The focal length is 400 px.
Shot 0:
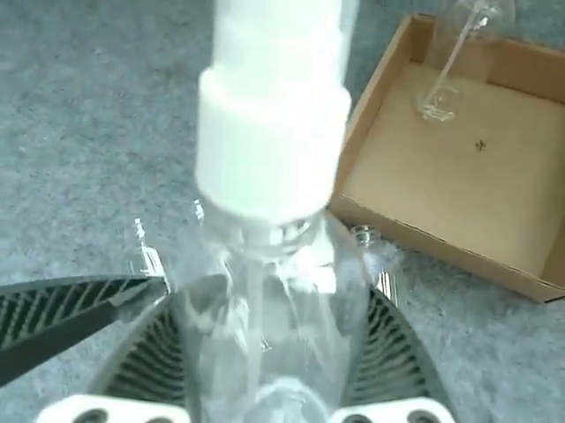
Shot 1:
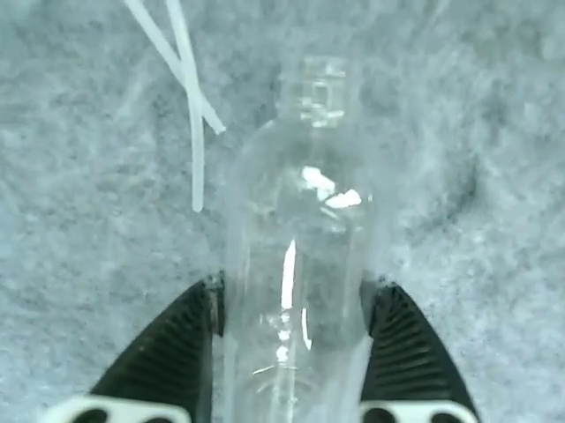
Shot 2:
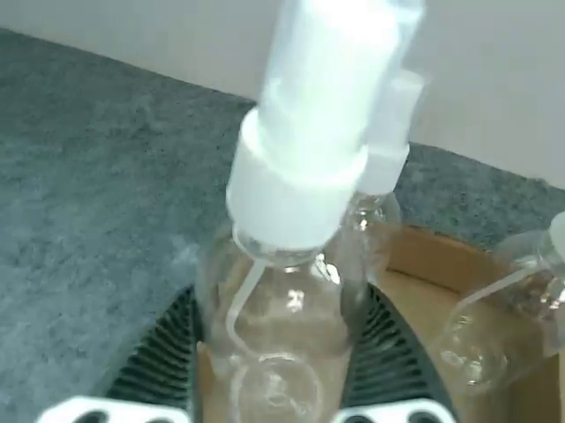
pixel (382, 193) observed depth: 14.1 cm.
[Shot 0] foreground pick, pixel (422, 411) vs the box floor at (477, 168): Pixel (422, 411).
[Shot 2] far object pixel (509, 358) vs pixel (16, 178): Pixel (16, 178).
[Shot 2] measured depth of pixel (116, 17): 34.9 cm.
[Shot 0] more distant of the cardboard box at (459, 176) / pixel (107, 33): Pixel (107, 33).
